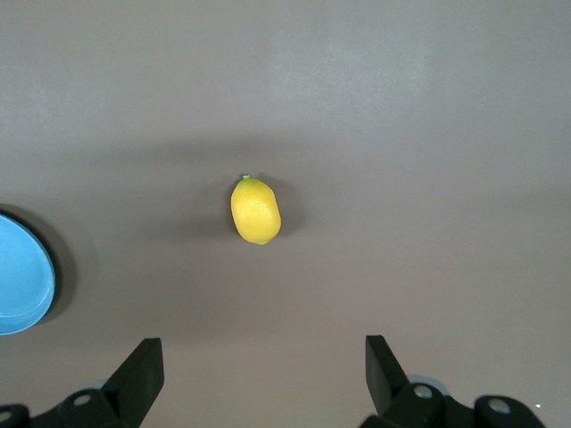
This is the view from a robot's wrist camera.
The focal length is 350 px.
For the yellow lemon, the width is 6.1 centimeters.
The real-world length of the yellow lemon comes to approximately 9.3 centimeters.
Between the yellow lemon and the blue plate, the one that lies farther from the camera is the blue plate.
As the crow flies, the yellow lemon at (255, 210) to the blue plate at (23, 271) is 36.5 centimeters.
